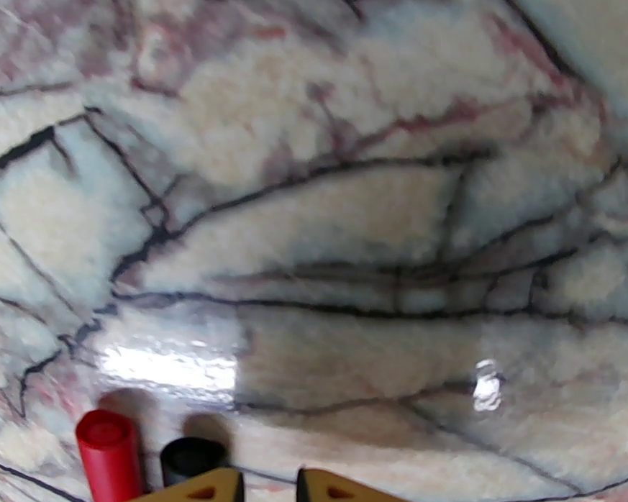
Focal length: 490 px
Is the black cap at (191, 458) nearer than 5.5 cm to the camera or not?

no

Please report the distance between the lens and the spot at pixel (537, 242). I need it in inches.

3.6 in

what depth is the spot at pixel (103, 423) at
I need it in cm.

11.2 cm

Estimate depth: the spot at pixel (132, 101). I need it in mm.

94 mm

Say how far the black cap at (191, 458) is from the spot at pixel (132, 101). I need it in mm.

84 mm

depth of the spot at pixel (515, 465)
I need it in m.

0.106 m

